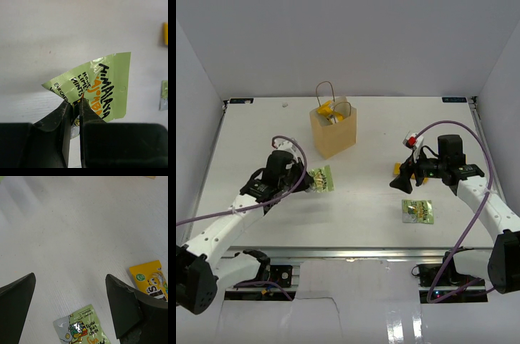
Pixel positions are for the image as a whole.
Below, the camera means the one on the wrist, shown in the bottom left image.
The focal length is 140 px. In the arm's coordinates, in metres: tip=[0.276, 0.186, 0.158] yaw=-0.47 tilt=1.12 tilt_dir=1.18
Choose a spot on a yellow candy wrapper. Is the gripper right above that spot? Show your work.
Yellow candy wrapper: pixel (153, 282)
Spot straight below the gripper: (84, 285)
Offset right in the picture ≈ 0.124 m
Offset up in the picture ≈ 0.001 m
Picture right, in the arm's axes = (cos(yaw), sin(yaw)) = (cos(-0.47), sin(-0.47)) = (0.892, -0.453)
Picture up, in the arm's axes = (-sin(yaw), cos(yaw)) = (0.453, 0.892)
Move = offset right × picture right + offset up × picture up = 0.124 × (0.892, -0.453) + 0.001 × (0.453, 0.892) = (0.111, -0.055) m
Goal = tip + move = (0.276, 0.186) + (0.111, -0.055) = (0.387, 0.131) m
Length of the move = √(0.111² + (-0.055)²) = 0.124 m
Lined up (within 0.02 m)? 0.124 ≥ 0.02, so no
